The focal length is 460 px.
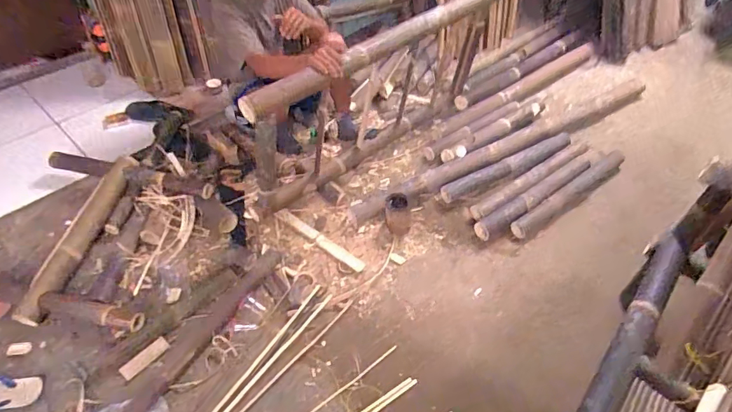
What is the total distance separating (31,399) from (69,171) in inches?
35.60

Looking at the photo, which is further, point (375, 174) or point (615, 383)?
point (375, 174)

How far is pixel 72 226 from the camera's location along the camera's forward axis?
1877 millimetres

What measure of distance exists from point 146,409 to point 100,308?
0.407 meters

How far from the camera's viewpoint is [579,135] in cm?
225.0

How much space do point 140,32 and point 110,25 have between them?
154mm

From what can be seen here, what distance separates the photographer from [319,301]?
5.414 ft

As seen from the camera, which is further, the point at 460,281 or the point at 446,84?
the point at 446,84

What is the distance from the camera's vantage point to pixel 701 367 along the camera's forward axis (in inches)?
40.65

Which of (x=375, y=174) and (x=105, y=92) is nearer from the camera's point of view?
(x=375, y=174)

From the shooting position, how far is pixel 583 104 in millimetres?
2379

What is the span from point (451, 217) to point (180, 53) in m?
1.507

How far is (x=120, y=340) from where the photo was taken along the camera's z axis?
1.544 metres

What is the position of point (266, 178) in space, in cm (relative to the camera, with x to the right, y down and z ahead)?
(-42.9, -11.9, 204.8)

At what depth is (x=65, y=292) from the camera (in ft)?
5.300

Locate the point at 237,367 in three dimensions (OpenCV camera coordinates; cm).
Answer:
(-40.9, 51.8, 151.0)

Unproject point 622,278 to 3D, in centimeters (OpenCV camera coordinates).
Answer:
(101.3, 28.5, 176.9)

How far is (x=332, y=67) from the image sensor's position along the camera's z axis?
1551 millimetres

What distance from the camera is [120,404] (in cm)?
140.7

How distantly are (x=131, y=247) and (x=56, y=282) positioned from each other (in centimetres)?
25.7

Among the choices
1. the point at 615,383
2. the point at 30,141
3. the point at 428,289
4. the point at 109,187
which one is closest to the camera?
the point at 615,383

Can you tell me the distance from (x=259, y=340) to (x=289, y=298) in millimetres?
175

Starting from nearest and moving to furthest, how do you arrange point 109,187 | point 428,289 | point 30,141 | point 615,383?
point 615,383 < point 428,289 < point 109,187 < point 30,141
